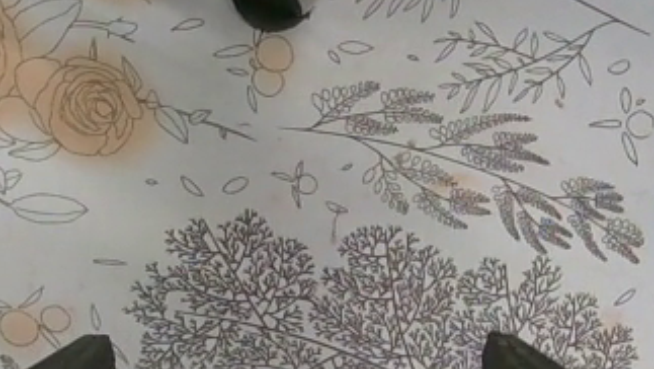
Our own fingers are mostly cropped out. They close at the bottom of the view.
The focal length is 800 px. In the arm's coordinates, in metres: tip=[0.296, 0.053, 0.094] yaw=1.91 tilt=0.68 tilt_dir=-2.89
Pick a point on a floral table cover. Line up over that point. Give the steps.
Floral table cover: at (365, 305)
Going straight down, the gripper lands at: (280, 261)
Offset right in the picture ≈ 0.025 m
Offset up in the picture ≈ -0.014 m
Picture right, in the arm's axes = (cos(yaw), sin(yaw)) = (cos(1.91), sin(1.91)) = (-0.333, 0.943)
Picture up, in the arm's axes = (-sin(yaw), cos(yaw)) = (-0.943, -0.333)
Move = offset right * picture right + offset up * picture up = 0.025 * (-0.333, 0.943) + (-0.014) * (-0.943, -0.333) = (0.005, 0.028) m
New position = tip + move = (0.296, 0.053) + (0.005, 0.028) = (0.301, 0.081) m
Distance to move = sqrt(0.005^2 + 0.028^2) = 0.028 m
Lined up before the move (within 0.02 m)? 0.028 >= 0.02, so no
